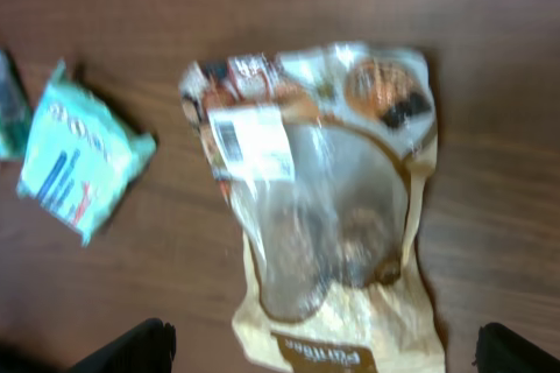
**Is my end effector aligned on the bag at <311, 118> inside 1.4cm?**
no

**Find: distance between gripper tips and the teal wipes pack at <86, 153>. I need it in centimeters.**
24.3cm

**If the gripper moves 5.6cm in the direction it points, is it still short of the bag at <311, 118>, or not?**
yes

